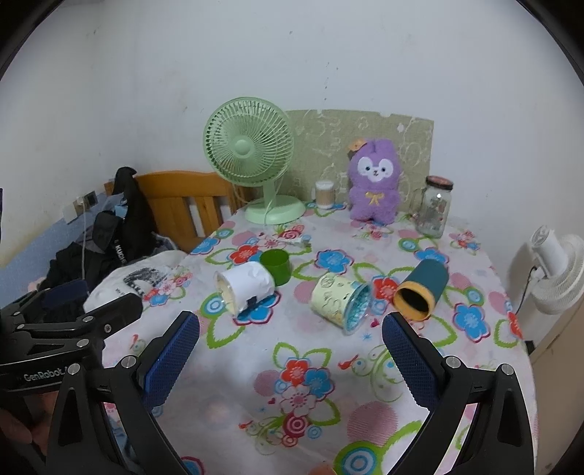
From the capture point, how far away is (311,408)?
0.210m

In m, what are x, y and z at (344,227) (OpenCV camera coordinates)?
(0.135, -0.058, 0.547)

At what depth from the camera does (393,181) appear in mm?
506

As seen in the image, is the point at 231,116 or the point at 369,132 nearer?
the point at 231,116

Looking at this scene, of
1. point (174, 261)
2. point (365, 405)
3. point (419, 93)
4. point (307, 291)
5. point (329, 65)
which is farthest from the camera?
point (174, 261)

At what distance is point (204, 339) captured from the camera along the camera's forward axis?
299 millimetres

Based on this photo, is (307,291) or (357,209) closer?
(307,291)

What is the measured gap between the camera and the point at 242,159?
45.8cm

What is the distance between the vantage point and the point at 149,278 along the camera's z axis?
0.562 m

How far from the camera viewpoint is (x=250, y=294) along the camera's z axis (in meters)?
0.316

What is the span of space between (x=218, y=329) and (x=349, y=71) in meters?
0.667

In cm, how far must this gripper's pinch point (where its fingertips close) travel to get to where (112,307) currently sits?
11.2

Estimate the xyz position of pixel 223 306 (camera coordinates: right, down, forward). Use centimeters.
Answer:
(-11.0, 9.3, 35.4)

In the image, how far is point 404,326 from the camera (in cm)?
9.0

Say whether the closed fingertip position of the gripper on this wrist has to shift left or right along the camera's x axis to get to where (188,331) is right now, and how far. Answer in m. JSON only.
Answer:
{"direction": "left", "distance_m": 0.050}

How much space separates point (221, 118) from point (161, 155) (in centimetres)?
53.2

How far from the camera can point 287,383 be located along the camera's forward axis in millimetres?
240

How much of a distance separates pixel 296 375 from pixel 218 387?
10.1 centimetres

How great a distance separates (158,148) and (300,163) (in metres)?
0.618

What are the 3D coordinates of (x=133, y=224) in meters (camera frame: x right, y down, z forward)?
(-0.673, -0.110, 0.787)

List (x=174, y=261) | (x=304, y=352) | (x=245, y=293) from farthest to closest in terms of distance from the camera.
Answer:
(x=174, y=261)
(x=245, y=293)
(x=304, y=352)

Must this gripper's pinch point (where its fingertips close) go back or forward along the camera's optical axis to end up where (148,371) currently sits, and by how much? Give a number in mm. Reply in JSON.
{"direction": "back", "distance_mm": 69}

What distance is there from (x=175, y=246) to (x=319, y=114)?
83.5cm

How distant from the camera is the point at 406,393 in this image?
204 mm

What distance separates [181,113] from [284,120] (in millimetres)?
509

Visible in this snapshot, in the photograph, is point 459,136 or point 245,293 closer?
point 245,293

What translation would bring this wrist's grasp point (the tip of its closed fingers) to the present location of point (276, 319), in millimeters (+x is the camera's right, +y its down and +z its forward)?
(-21, 68, 199)
